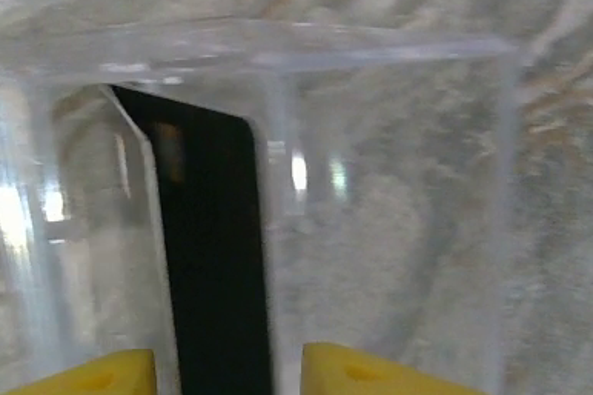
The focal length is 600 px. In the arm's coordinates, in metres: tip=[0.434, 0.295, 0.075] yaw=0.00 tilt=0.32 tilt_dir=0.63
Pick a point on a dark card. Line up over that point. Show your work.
Dark card: pixel (218, 280)
Where the gripper would land: (211, 334)
Gap right in the picture ≈ 0.001 m
Gap up in the picture ≈ 0.009 m
Picture right, in the arm's axes = (cos(yaw), sin(yaw)) = (cos(0.00), sin(0.00)) = (1.000, 0.000)
Picture up, in the arm's axes = (-sin(yaw), cos(yaw)) = (0.000, 1.000)
Move = gap right × picture right + gap up × picture up = 0.001 × (1.000, 0.000) + 0.009 × (0.000, 1.000) = (0.001, 0.009) m
Target = tip + move = (0.434, 0.295) + (0.001, 0.009) = (0.435, 0.304) m
Distance to move = √(0.001² + 0.009²) = 0.009 m
Already lined up (within 0.02 m)? 0.009 < 0.02, so yes
